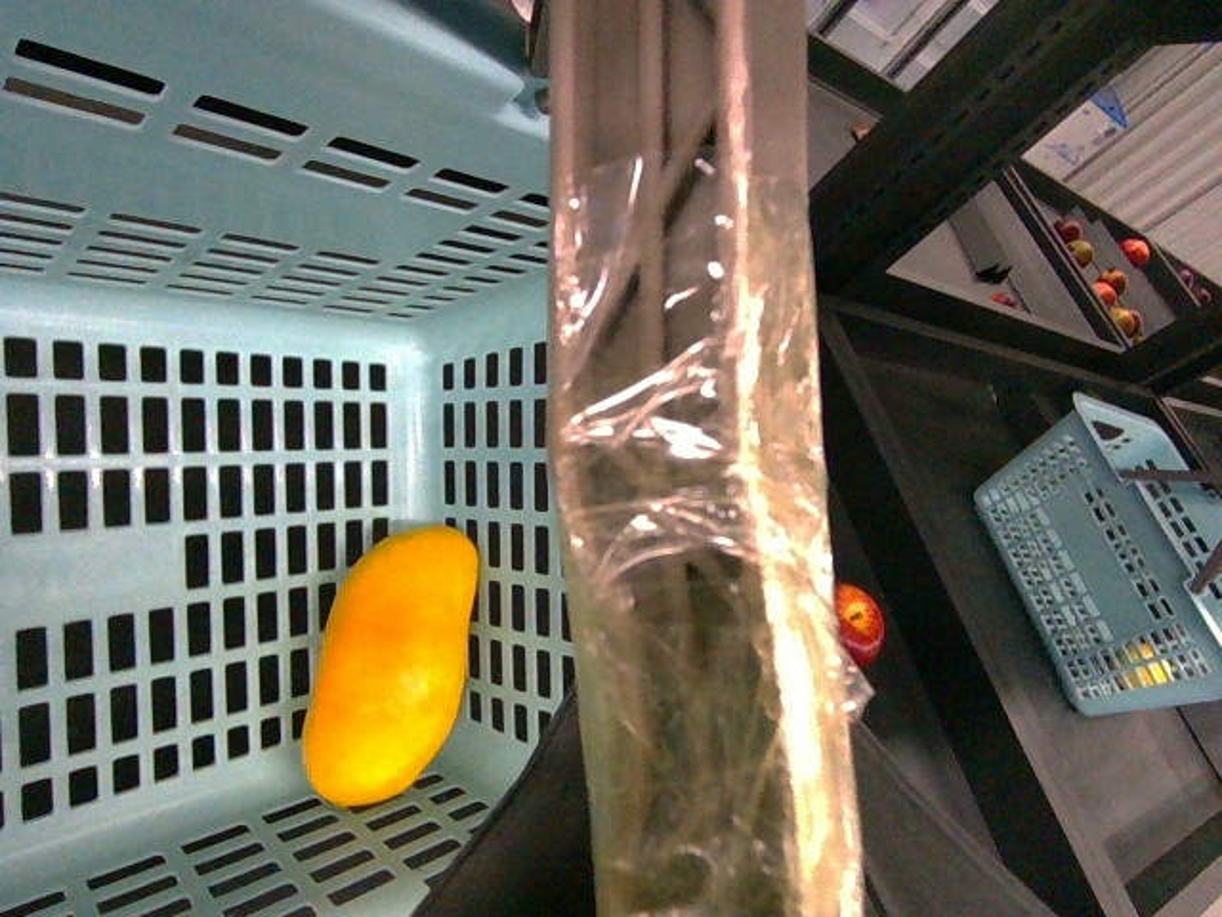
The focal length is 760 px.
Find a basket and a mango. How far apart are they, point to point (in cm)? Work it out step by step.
Basket: at (231, 230), depth ≈ 23.0 cm
Mango: at (392, 665), depth ≈ 30.1 cm
Gap across the image ≈ 15.3 cm
Depth gap = 30.1 - 23.0 = 7.1 cm
Straight-line distance = √(gap across the image² + depth gap²) = √(15.3² + 7.1²) = 16.9 cm
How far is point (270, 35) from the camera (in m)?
0.145
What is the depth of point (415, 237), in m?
0.250
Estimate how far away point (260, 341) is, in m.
0.321
